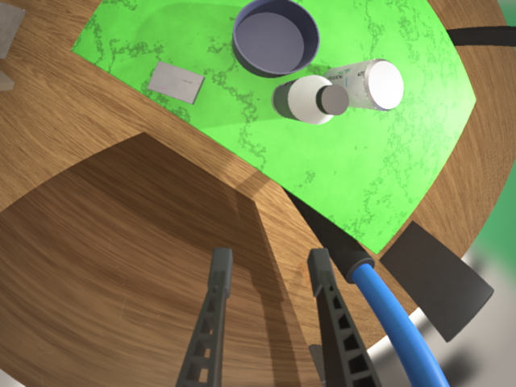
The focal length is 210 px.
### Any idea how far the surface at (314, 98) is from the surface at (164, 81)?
7.9 inches

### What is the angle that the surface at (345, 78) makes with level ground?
90°

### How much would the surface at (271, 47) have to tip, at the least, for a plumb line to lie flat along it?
90°

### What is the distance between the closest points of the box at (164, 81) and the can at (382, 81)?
6.9 inches

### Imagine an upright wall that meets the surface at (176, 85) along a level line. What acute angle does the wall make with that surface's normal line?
0°

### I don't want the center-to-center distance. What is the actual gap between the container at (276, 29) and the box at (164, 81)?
2.1 inches

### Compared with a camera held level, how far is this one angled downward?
65°

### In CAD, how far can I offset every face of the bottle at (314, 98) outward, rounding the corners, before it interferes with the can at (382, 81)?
1.1 inches

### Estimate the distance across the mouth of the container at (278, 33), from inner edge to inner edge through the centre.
4.3 inches

